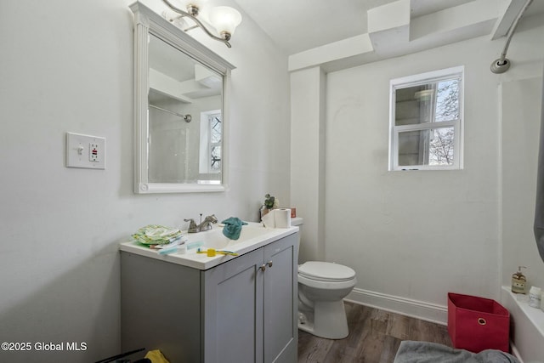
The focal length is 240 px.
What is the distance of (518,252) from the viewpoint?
1681 millimetres

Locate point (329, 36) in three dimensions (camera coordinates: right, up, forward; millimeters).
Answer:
(507, 1276, 2150)

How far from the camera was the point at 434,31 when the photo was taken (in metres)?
1.85

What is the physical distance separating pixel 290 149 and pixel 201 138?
120 centimetres

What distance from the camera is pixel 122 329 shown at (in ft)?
3.49

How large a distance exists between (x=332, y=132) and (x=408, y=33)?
967 millimetres

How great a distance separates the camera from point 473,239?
1.89 m

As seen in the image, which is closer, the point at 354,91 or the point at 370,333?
the point at 370,333

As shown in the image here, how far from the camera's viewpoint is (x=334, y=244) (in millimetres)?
2420

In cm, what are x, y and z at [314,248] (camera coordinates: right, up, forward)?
(40, -64, 232)

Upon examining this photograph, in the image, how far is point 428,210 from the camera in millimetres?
2043

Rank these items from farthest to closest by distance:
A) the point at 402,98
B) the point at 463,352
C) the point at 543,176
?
1. the point at 402,98
2. the point at 463,352
3. the point at 543,176

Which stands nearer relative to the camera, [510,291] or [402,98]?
[510,291]

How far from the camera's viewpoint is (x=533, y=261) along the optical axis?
5.35 ft

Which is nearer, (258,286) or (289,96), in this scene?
(258,286)

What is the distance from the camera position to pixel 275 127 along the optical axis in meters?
2.27

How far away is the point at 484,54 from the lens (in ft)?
6.11

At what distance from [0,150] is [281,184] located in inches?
72.6

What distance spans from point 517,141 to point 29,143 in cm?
266

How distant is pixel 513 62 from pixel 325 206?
177 cm

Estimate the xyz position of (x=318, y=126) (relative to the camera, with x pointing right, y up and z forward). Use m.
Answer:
(0.45, 0.53, 2.36)

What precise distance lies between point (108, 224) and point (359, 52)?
88.2 inches

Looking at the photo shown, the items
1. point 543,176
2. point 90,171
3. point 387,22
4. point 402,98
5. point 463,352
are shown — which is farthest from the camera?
point 402,98
